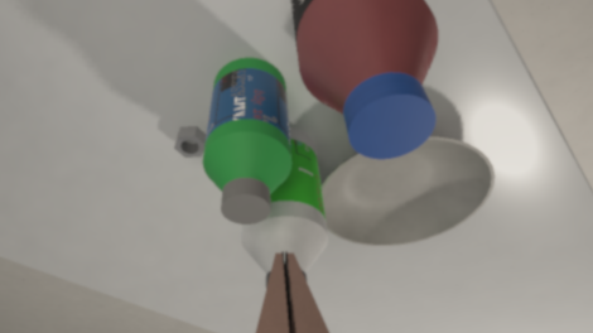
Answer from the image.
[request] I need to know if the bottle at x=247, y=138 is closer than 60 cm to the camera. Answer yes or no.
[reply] Yes
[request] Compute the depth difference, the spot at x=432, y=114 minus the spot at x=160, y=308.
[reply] -46.8 cm
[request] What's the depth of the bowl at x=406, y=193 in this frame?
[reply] 41.7 cm
